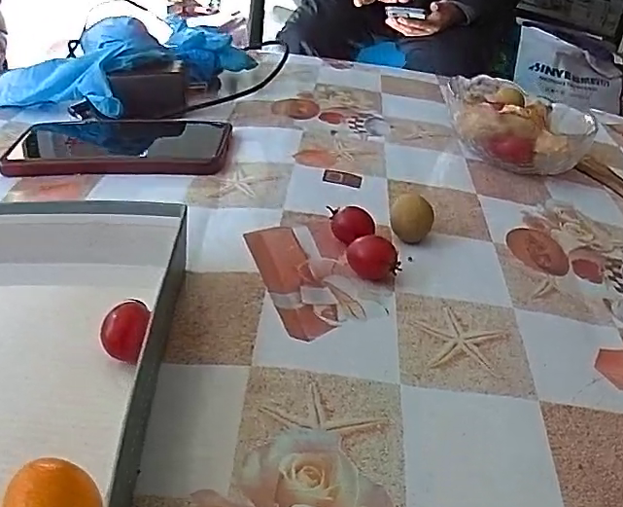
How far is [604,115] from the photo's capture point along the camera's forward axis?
661 millimetres

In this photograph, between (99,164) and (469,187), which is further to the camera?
(469,187)

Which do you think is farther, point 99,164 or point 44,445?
point 99,164

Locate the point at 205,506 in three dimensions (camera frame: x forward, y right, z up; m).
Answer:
(0.188, -0.038, -0.084)

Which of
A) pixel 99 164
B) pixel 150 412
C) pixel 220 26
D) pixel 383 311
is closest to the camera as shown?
pixel 150 412

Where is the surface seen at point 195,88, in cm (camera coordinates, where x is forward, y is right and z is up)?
(48.7, -9.7, 14.3)

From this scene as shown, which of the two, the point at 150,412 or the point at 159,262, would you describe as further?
the point at 159,262

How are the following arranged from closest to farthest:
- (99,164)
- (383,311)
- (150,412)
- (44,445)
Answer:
(44,445), (150,412), (383,311), (99,164)

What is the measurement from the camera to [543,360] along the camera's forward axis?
0.269 meters

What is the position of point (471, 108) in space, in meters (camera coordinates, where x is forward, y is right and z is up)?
(0.439, 0.117, 0.115)

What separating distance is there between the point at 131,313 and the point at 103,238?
7.1 centimetres

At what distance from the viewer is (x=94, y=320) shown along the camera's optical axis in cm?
26.0

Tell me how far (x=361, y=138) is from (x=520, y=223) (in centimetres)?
14.5

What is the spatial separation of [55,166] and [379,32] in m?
1.012

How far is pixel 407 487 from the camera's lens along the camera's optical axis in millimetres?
202

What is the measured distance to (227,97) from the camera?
52.0 cm

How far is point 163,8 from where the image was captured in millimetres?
1273

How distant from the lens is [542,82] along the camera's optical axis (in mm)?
1658

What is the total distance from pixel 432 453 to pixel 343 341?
0.069m

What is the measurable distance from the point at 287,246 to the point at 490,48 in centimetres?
106.4

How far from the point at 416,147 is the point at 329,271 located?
197 mm

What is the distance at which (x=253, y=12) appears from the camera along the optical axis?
4.832ft

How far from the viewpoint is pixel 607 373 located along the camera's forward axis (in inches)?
10.59
